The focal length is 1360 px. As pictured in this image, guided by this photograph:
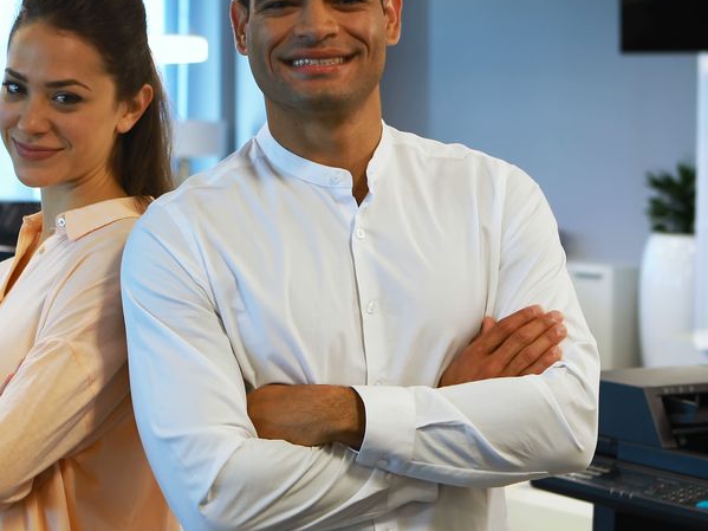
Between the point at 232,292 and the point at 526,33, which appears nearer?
the point at 232,292

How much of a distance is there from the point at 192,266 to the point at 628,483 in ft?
3.07

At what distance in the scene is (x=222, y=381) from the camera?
5.23ft

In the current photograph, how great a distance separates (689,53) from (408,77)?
2905 mm

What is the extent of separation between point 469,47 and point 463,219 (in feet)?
32.0

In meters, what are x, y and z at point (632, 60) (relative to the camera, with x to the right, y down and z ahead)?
(2.09, -1.54, 10.42)

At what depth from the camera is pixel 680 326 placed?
30.6 ft

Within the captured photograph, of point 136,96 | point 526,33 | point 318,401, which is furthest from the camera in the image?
point 526,33

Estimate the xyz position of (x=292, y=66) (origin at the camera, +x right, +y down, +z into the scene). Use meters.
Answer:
(-0.07, -0.24, 1.66)

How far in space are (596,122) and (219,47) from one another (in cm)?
334

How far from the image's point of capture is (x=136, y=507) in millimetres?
1857

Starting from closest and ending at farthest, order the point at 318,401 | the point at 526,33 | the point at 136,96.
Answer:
the point at 318,401 → the point at 136,96 → the point at 526,33

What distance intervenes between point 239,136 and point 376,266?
33.6 ft

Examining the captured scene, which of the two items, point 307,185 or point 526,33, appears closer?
point 307,185

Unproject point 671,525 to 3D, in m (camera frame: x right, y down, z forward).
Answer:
(0.55, 0.45, 2.41)

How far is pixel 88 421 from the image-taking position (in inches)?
69.6

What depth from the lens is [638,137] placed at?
1041 centimetres

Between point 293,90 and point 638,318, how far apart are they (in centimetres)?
874

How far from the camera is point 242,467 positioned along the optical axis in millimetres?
1551

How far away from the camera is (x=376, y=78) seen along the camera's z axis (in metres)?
1.72

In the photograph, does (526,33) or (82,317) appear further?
(526,33)

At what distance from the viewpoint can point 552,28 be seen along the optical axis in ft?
35.4

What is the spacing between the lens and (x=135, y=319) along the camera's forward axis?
5.39 feet
